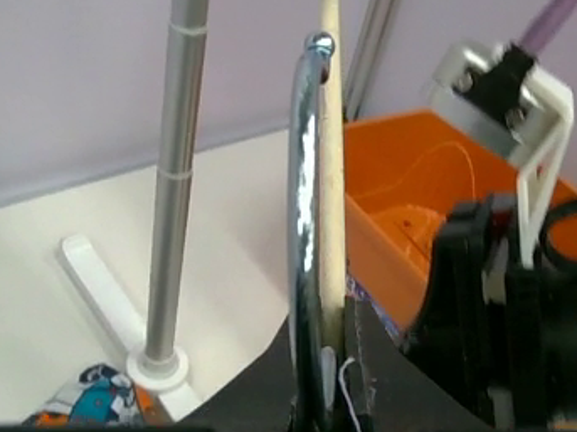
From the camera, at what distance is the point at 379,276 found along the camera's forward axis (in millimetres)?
600

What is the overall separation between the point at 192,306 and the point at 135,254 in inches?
3.71

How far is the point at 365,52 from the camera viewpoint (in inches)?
39.62

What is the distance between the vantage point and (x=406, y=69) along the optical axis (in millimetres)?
980

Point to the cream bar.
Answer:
(330, 143)

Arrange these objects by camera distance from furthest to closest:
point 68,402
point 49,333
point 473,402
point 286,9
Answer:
point 286,9, point 49,333, point 68,402, point 473,402

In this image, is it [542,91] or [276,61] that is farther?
[276,61]

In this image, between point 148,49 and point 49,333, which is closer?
point 49,333

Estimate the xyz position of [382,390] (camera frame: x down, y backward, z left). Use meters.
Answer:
(0.024, -0.090, -0.013)

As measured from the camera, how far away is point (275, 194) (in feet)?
2.837

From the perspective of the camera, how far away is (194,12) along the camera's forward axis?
0.367 metres

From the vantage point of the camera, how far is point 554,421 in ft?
0.679

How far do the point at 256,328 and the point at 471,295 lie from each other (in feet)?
1.638

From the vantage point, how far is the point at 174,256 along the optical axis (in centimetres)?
49.5

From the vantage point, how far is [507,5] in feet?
2.696

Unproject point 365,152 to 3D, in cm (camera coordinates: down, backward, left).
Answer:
(-7.2, -74.4, -8.9)

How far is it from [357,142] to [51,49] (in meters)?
0.332

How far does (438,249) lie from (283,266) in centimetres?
56.0
